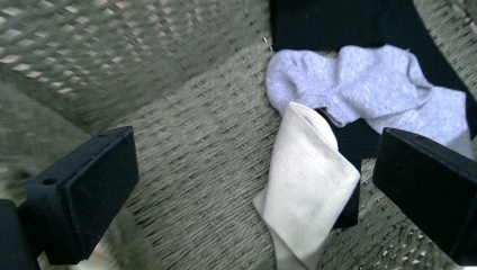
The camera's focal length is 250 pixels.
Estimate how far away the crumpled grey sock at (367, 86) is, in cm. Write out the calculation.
Real span ≈ 18.4 cm
Opposite edges: (268, 64), (465, 109)
Span in pixels = √((465 - 268)² + (109 - 64)²) = 202 px
Depth = focal length · real span / span in pixels = 250 · 18.4 / 202 = 22.8 cm
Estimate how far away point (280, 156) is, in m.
0.19
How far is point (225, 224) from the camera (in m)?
0.21
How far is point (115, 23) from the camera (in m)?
0.17
